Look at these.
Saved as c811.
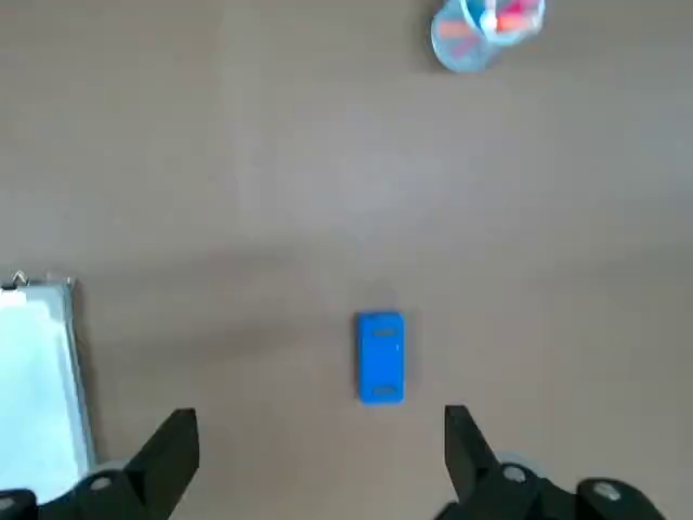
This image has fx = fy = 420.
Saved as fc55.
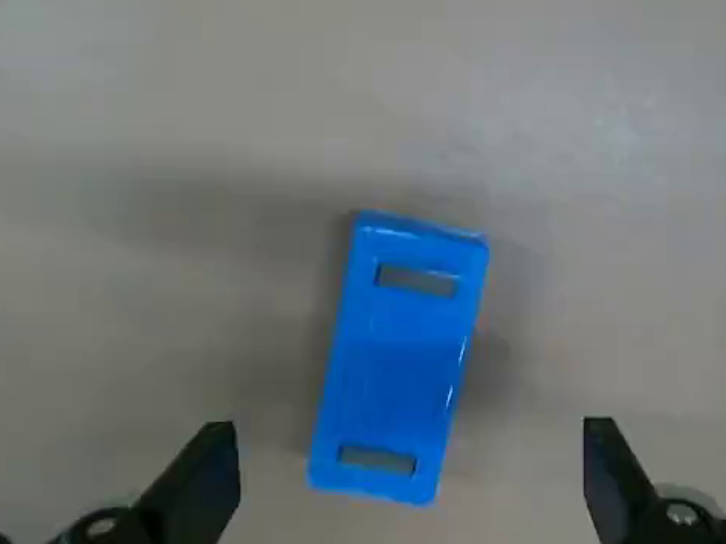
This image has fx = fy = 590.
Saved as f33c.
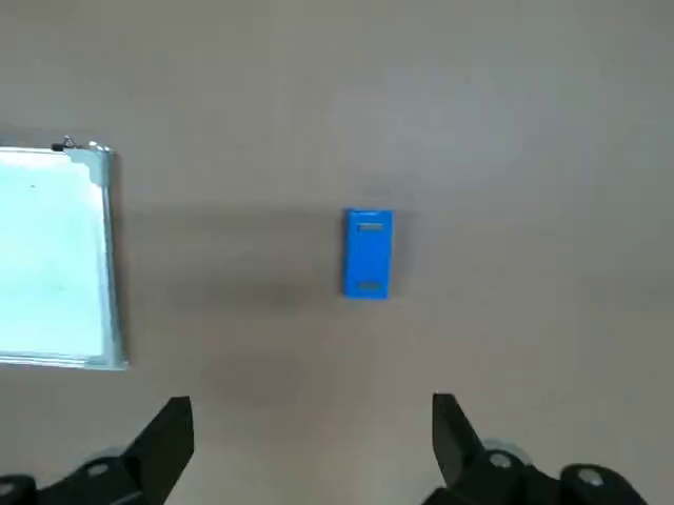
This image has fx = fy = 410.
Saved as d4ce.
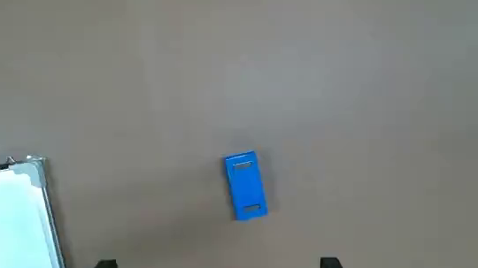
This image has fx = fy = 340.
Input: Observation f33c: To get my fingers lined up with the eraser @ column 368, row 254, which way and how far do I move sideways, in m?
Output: right: 0.042
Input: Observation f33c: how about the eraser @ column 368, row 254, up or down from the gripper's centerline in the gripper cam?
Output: up
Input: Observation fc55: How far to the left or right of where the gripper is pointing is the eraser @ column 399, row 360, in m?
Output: left: 0.010
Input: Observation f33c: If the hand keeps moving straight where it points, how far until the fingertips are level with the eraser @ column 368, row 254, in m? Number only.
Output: 0.332
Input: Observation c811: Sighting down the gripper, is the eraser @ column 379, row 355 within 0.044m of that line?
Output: No
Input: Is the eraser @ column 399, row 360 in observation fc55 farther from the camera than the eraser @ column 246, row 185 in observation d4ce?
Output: No
